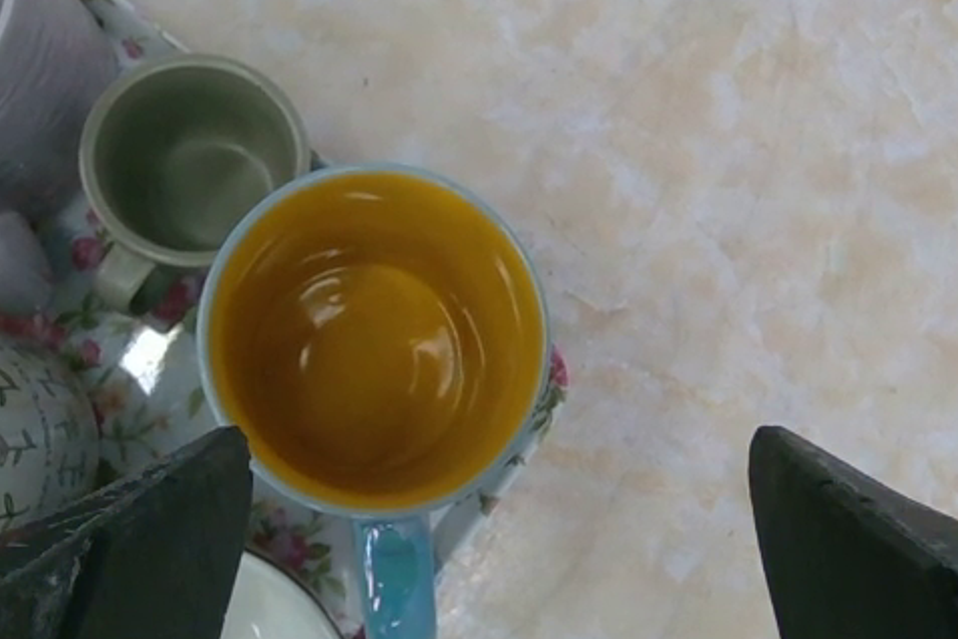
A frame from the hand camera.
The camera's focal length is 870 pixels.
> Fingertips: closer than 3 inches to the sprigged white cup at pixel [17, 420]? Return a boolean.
false
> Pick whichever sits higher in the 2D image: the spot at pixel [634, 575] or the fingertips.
In the 2D image, the fingertips appear higher than the spot at pixel [634, 575].
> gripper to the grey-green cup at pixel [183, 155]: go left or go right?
Should be left.
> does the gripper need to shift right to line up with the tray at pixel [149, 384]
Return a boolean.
false
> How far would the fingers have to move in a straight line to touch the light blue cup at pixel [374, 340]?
Close to 6.6 inches.
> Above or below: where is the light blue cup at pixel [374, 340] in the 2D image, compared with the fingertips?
The light blue cup at pixel [374, 340] appears above the fingertips in the 2D image.
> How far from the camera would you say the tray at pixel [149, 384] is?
Roughly 11.9 inches.
